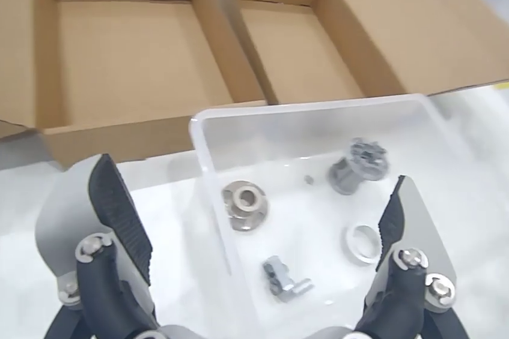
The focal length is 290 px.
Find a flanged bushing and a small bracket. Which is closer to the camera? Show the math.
Flanged bushing: pixel (242, 201), depth ≈ 31.8 cm
Small bracket: pixel (285, 278), depth ≈ 27.7 cm
Compare the depths: 27.7 < 31.8
Closer to the camera: small bracket
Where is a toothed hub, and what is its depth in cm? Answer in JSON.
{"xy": [360, 165], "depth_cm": 31.7}
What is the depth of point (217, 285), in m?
0.28
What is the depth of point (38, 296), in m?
0.24
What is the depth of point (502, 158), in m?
0.48
